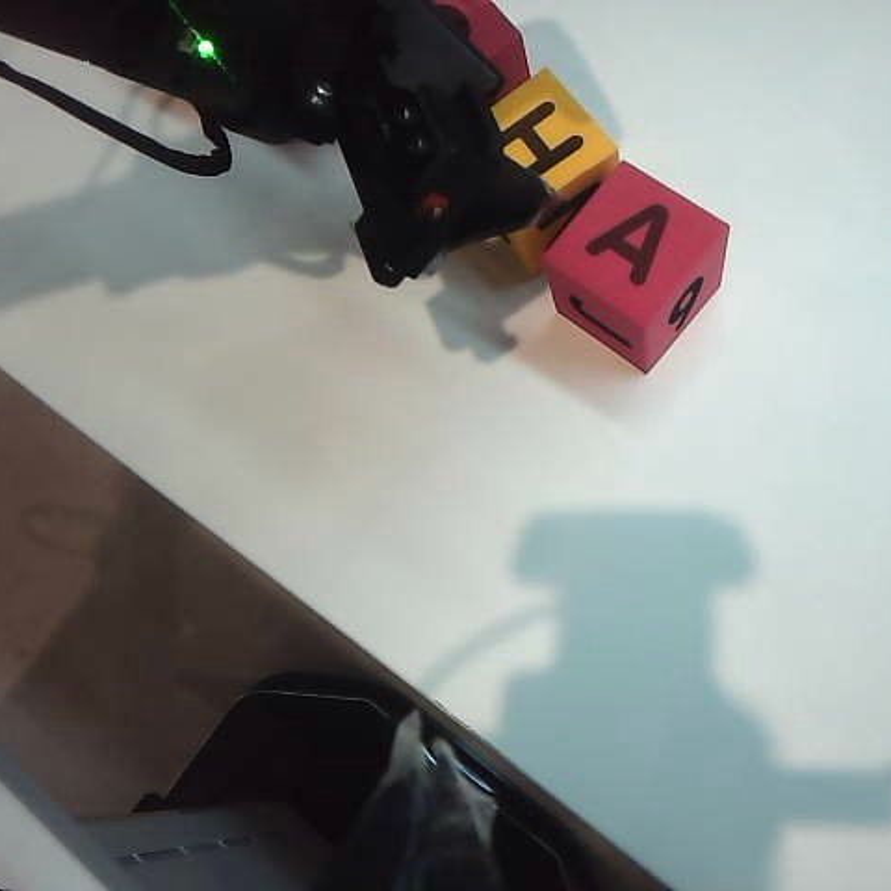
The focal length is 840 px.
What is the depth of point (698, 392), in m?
0.349
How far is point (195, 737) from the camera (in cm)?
113.7
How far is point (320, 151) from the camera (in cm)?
41.2
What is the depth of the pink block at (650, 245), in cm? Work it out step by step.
Real span ≈ 6.6 cm
Edge pixels: (586, 331), (685, 199)
Span in pixels = sqrt((685 - 586)^2 + (331 - 199)^2) = 165 px
Distance = focal length * real span / span in pixels = 840 * 6.6 / 165 = 33.6 cm
